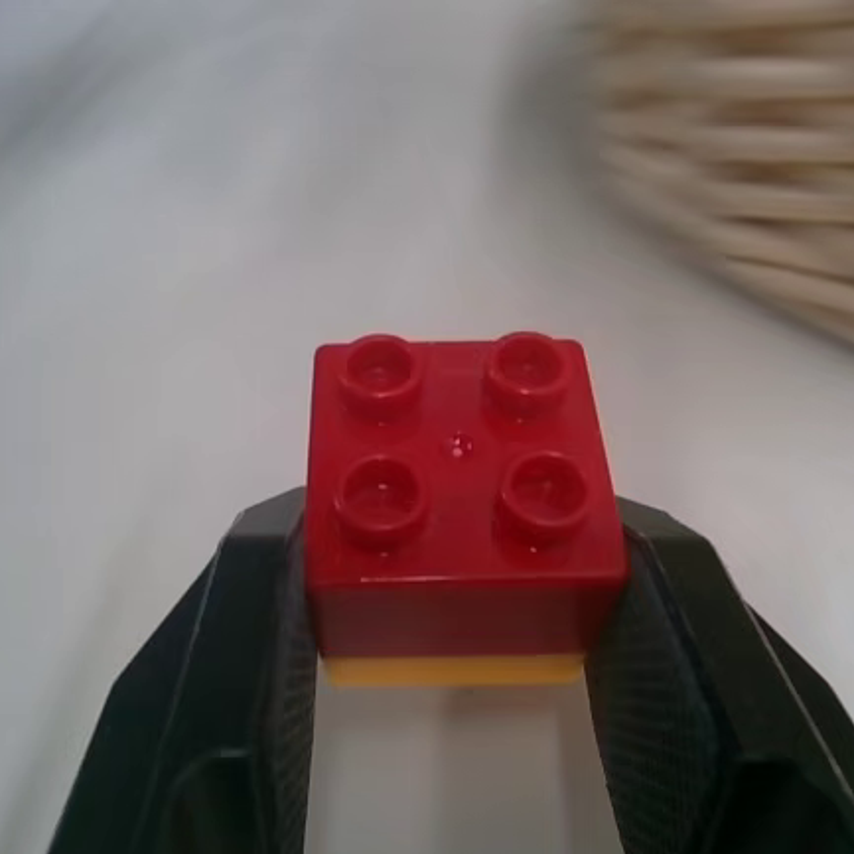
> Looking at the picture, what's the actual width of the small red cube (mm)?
31 mm.
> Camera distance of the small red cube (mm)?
78 mm.
